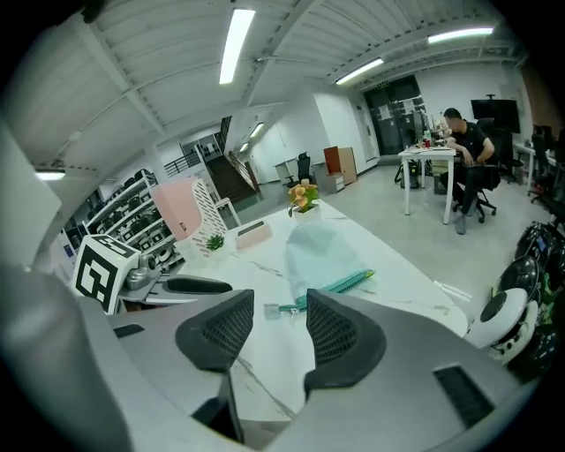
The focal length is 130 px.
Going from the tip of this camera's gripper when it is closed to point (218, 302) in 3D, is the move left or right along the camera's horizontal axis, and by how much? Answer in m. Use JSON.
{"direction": "left", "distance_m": 0.033}

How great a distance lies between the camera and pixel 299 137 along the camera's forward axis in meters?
3.31

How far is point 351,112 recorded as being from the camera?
9.342 feet

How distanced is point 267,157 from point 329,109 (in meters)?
2.99

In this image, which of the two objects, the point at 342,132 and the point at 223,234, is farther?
the point at 342,132

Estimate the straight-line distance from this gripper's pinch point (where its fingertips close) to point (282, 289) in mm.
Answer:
168

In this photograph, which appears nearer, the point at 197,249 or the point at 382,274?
the point at 382,274

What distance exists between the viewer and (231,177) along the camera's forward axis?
195.72 inches

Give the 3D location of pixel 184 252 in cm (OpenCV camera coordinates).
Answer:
(-34.2, 10.2, 41.2)

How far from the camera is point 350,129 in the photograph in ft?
9.58

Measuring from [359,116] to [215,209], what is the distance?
189.61 inches

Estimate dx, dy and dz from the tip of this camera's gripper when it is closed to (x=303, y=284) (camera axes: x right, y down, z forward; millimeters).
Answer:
(47, 55, 114)

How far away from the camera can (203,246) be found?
450 mm

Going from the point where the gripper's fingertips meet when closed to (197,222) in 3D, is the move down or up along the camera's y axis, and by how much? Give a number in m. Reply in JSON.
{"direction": "up", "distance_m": 0.058}

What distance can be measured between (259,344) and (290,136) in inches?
172.36

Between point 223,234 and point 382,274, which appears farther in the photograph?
point 223,234

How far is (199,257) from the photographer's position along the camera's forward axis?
1.404 feet

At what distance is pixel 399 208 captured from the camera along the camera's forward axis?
57.35 inches

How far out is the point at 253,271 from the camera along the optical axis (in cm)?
33.8

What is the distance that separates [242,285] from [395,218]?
6.033 feet

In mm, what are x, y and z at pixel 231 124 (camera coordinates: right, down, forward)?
(-1558, -3153, 3552)

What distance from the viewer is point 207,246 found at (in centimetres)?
43.2

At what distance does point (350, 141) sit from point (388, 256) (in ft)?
12.99

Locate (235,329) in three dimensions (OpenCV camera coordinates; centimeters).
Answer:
(-3.3, 7.7, 7.9)

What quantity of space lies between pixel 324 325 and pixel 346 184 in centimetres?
348.2

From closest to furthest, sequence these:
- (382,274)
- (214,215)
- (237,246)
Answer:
(382,274) < (237,246) < (214,215)

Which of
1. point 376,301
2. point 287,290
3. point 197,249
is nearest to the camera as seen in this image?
point 376,301
